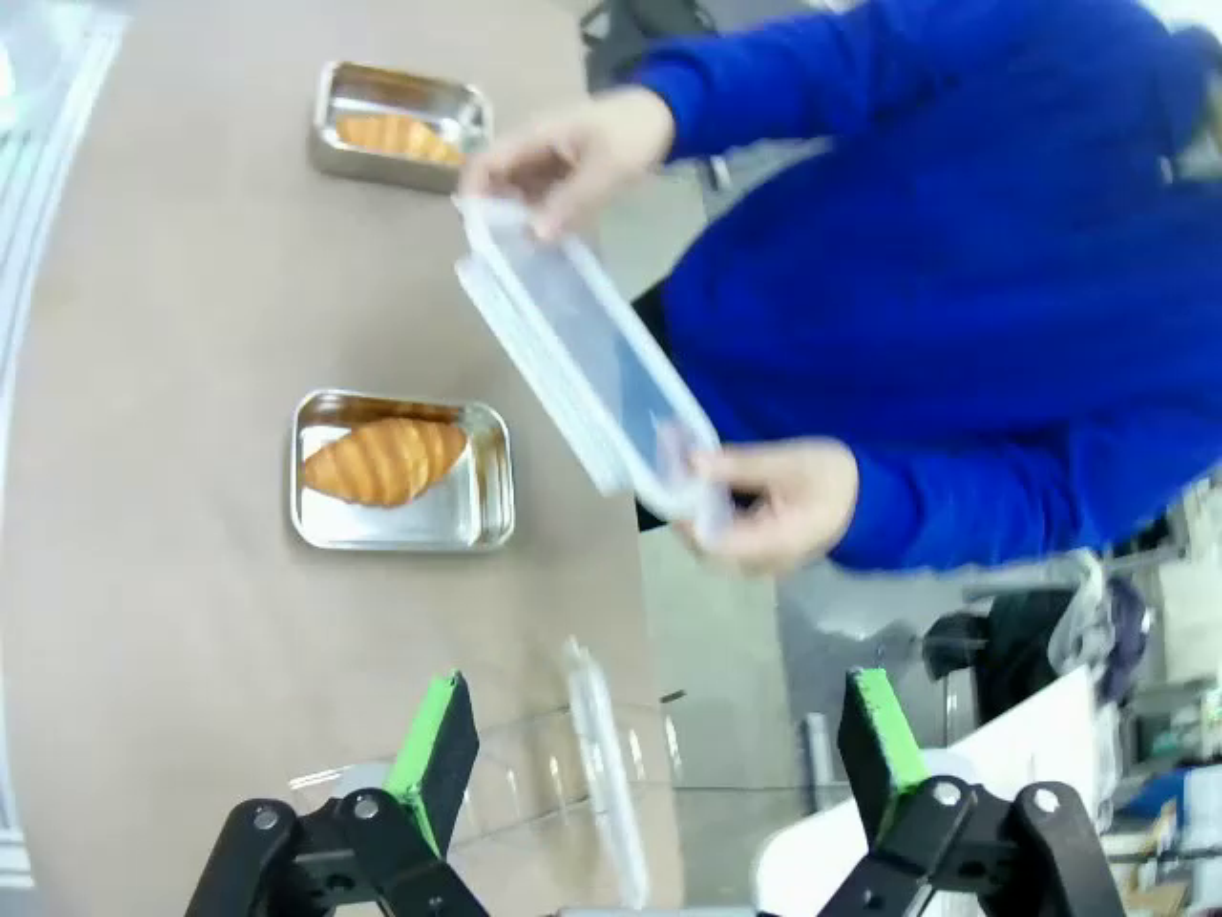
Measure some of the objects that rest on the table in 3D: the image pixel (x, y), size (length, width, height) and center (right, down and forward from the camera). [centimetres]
metal tray: [472, 511]; [18.9, 13.0, 4.2]; [-17.5, 1.5, 56.5] cm

